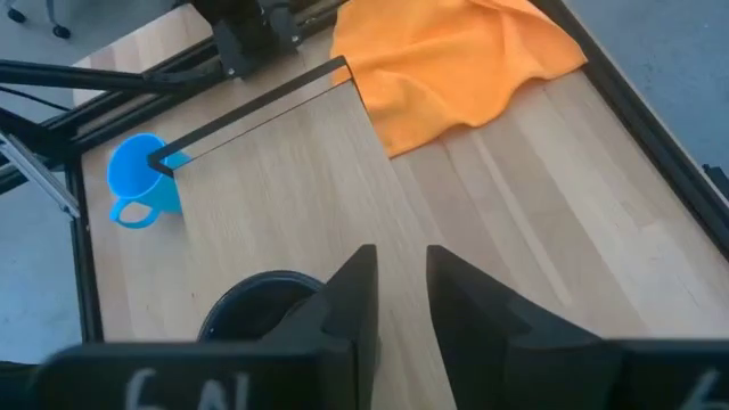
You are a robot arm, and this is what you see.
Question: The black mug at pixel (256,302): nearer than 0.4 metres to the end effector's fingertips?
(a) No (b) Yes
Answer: b

